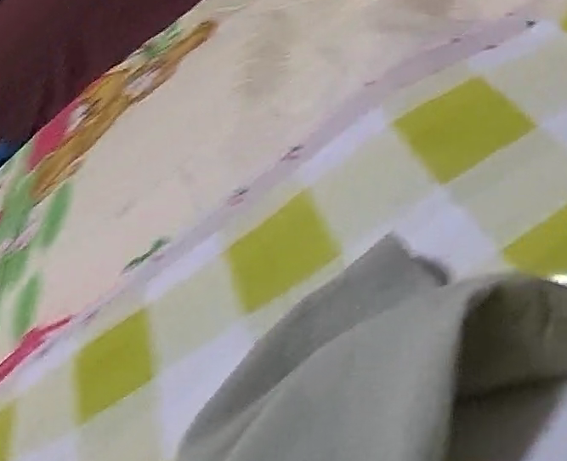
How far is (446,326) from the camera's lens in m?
0.15

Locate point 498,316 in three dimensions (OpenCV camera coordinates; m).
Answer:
(0.057, 0.022, 0.159)

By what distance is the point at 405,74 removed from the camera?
1.179ft

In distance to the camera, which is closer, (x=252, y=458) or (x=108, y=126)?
(x=252, y=458)

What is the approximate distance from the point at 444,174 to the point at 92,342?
0.22 metres

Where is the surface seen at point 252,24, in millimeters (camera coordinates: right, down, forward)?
(-37, -203, 603)

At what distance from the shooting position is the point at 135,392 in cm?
30.6

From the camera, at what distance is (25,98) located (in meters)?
1.82

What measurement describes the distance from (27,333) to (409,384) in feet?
1.14

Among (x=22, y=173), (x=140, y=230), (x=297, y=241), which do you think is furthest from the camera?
(x=22, y=173)

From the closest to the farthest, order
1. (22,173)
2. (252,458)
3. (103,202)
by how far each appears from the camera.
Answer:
1. (252,458)
2. (103,202)
3. (22,173)

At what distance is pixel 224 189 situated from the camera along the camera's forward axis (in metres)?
0.39

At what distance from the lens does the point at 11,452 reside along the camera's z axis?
0.33 meters

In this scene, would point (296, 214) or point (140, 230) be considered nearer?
point (296, 214)

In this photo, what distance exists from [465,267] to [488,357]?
78 mm

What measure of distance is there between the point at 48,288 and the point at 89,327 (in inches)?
3.80

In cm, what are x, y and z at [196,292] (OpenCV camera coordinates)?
(-4.7, 3.2, 33.6)

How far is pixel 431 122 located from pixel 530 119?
54 mm

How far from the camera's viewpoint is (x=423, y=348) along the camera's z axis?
0.15 metres

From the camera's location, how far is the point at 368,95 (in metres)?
0.36

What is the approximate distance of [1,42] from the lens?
1784 mm

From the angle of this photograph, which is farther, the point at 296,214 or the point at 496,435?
the point at 296,214

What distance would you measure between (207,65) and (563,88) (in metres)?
0.38
